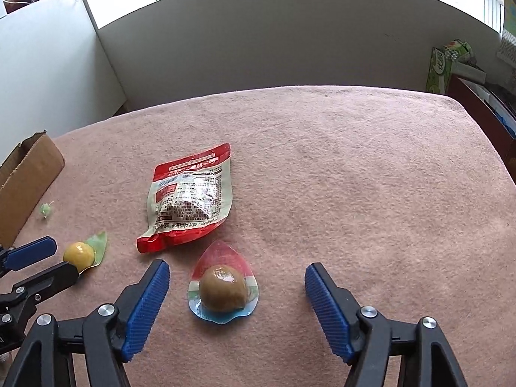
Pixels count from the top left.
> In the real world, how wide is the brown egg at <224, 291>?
1.0 inches
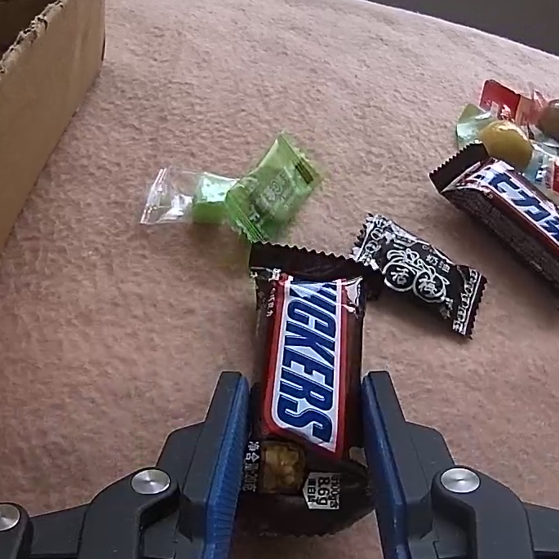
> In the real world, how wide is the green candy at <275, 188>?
0.9 inches
